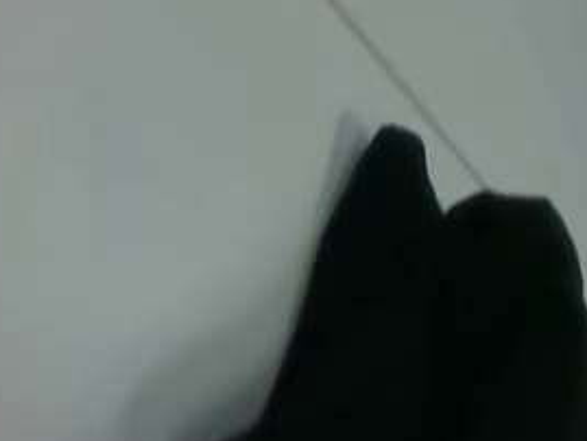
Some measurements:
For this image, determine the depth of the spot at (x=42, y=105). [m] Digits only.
0.233
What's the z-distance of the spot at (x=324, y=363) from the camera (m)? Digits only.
0.257
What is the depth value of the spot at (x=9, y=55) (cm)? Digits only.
23.2
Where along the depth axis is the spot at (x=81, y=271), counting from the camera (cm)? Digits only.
22.3
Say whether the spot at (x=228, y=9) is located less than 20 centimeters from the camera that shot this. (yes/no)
No
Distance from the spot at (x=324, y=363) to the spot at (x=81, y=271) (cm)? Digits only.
5.7
